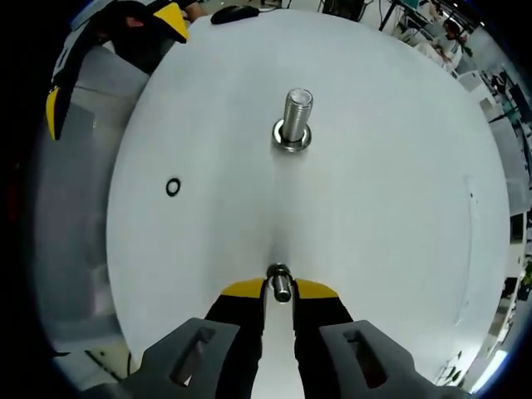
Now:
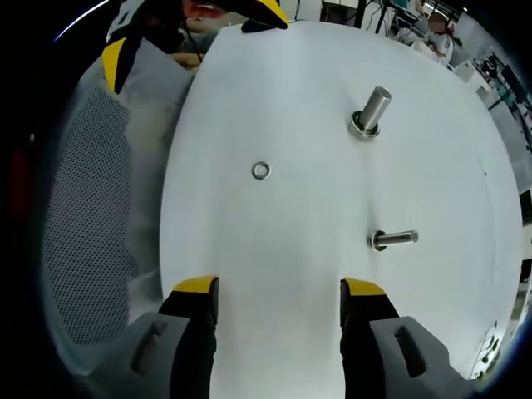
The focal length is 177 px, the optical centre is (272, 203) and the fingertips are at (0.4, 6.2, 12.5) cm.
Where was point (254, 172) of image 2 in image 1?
[168, 188]
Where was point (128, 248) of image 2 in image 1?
[89, 241]
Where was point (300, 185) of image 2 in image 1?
[205, 205]
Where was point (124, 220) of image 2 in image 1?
[85, 215]
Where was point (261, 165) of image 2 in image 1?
[174, 181]
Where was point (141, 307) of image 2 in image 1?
[100, 290]
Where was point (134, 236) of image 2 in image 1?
[92, 231]
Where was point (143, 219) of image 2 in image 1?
[98, 215]
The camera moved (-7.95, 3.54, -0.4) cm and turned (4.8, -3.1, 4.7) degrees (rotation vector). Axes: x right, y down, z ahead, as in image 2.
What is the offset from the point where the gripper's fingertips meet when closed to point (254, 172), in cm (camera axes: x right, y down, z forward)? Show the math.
Same point in image 1: (168, 188)
Lens distortion: too large to triangulate
Estimated depth ≈ 16.9 cm
Right of the camera = (x - centre x) · depth / focal length = (254 - 272) · 16.9 / 177 = -1.7 cm
Down from the camera = (y - centre y) · depth / focal length = (172 - 203) · 16.9 / 177 = -3.0 cm
From the fingertips = (right, down, depth) - fingertips = (-1.7, -3.0, 16.9) - (0.4, 6.2, 12.5) = (-2.1, -9.2, 4.4) cm
Is that point where the fingertips would close? no
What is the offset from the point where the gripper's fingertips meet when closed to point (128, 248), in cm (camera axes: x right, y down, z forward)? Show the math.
Same point in image 1: (89, 241)
Lens distortion: too large to triangulate
Estimated depth ≈ 14.1 cm
Right of the camera ≈ -15.7 cm
Down from the camera ≈ 4.9 cm
From the fingertips = (right, down, depth) - fingertips = (-15.7, 4.9, 14.1) - (0.4, 6.2, 12.5) = (-16.1, -1.3, 1.6) cm
Is that point where the fingertips would close? no
